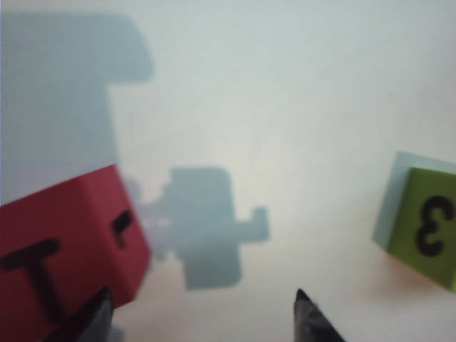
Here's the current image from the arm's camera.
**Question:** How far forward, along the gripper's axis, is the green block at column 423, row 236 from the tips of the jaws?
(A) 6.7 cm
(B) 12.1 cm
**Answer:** (A)

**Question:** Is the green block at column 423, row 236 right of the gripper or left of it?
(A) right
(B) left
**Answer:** (A)

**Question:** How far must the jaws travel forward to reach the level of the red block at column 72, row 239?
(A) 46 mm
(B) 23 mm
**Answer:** (B)

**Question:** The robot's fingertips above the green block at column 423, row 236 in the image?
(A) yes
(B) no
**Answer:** (B)

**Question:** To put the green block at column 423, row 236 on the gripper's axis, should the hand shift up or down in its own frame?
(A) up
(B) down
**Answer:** (B)

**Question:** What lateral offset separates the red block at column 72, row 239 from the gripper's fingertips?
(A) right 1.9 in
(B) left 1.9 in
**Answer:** (B)

